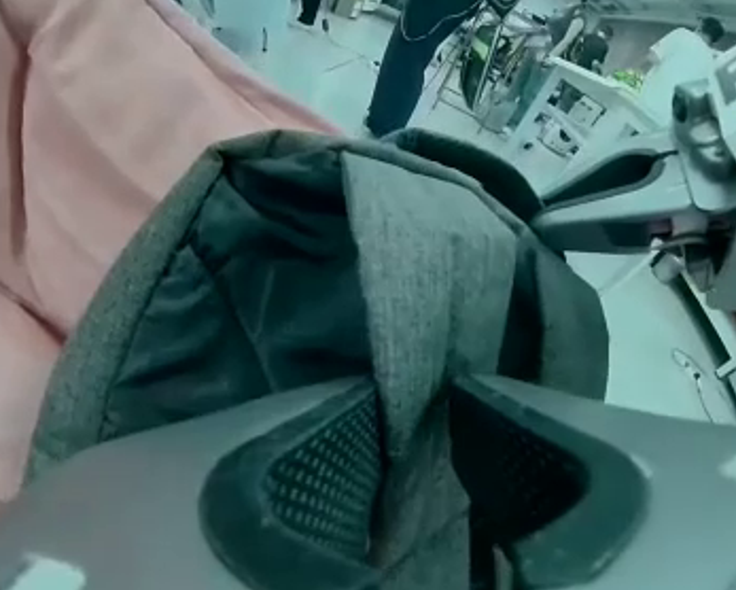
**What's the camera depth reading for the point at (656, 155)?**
131 mm

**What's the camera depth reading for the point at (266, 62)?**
1927 mm

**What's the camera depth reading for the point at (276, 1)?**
1762 mm

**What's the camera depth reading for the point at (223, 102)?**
197 mm

